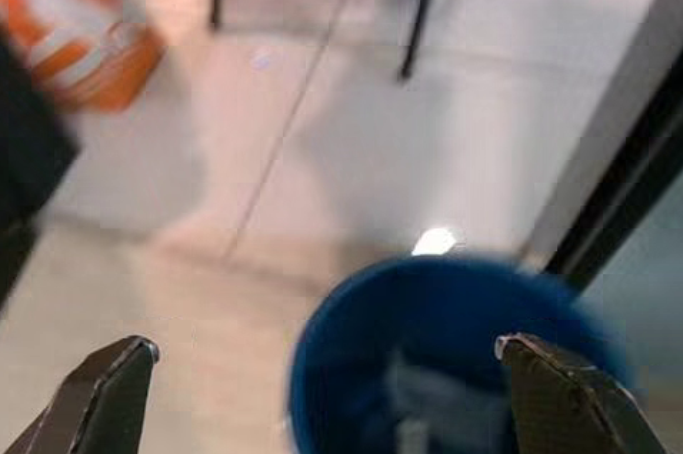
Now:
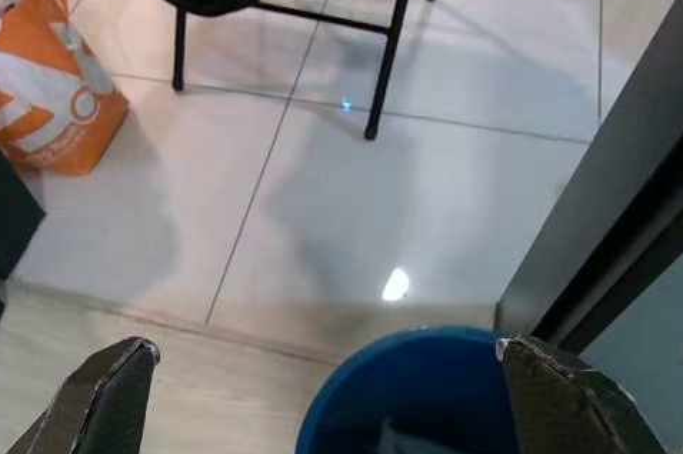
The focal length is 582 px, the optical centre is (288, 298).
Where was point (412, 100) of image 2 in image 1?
[451, 38]
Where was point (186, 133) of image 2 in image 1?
[220, 70]
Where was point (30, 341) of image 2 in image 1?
[65, 267]
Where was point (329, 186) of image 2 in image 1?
[360, 124]
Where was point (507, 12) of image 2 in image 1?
out of view
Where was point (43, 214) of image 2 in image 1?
[78, 149]
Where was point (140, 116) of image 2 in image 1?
[176, 52]
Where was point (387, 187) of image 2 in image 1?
[419, 126]
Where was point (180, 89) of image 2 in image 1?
[217, 24]
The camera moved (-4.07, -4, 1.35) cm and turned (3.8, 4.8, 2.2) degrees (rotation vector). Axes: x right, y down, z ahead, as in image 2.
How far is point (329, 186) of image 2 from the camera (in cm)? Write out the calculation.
In image 1: (360, 124)
Lens distortion: small
Without the rotation = (360, 124) rotated by (-3.8, -4.8, -2.2) degrees = (304, 165)
Disparity in x = 304 − 329 = -25 px
Pixels from centre = 304 − 288 = 16 px
Depth = (focal length × move right − pixels from centre × move ahead) / disparity = (582 × (-4.07) − 16 × 1.35) / (-25) = (-2368.74 − 21.6) / (-25) = -2390.34 / (-25) = 95.6 cm
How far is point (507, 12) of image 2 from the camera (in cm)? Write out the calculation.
In image 1: out of view, so can't triangulate
Estimated depth ≈ 113.0 cm
